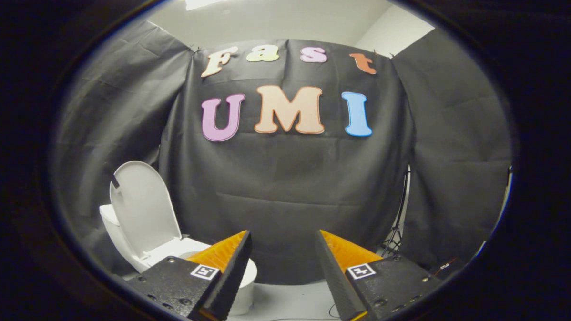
Need depth of the spot at (x=207, y=205) from the camera. No need to be exact. Answer: Roughly 774mm.
Give the pixel coordinates of any booth wall. (Use missing if it's out of view.) Answer: (x=289, y=194)
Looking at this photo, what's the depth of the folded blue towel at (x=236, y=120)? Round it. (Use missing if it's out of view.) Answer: missing
